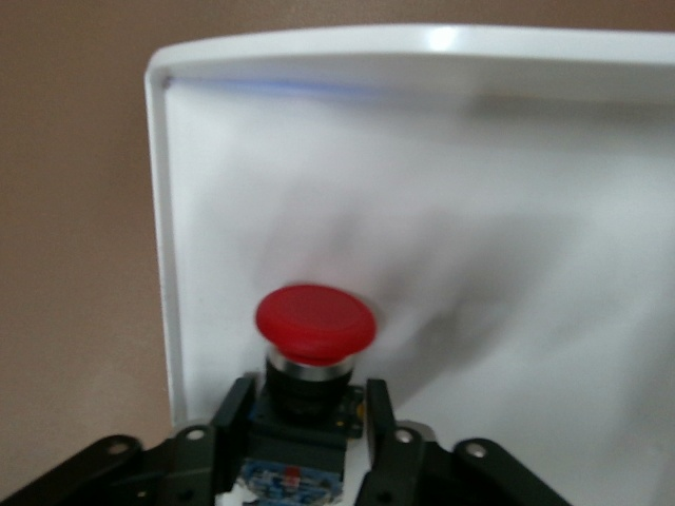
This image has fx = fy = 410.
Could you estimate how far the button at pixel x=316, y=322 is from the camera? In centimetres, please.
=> 13.1
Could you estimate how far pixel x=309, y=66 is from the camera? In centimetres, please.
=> 10.0
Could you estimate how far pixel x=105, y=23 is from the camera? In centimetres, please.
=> 25.7
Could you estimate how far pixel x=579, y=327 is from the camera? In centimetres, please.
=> 15.0
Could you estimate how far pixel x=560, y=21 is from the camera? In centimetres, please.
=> 24.4
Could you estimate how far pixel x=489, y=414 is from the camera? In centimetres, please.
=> 16.7
